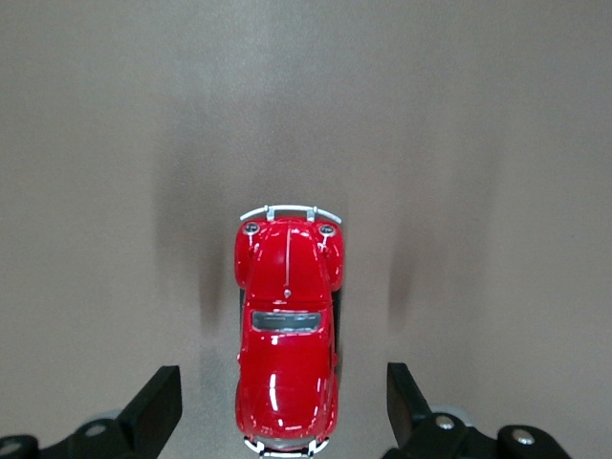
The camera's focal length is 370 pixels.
1. What distance separates the point at (289, 330) from the camera?
A: 28.2 centimeters
B: 14.4 centimeters
B
2. Camera distance of the point at (47, 290)?
A: 17.0 centimeters
B: 26.1 centimeters
A
3. Depth of the point at (318, 170) from the viewer?
A: 16.5 centimeters
B: 9.5 centimeters
A
4. Give the depth of the point at (572, 133) relative to the camera.
A: 11.4 centimeters
B: 16.5 centimeters
C: 24.0 centimeters
B
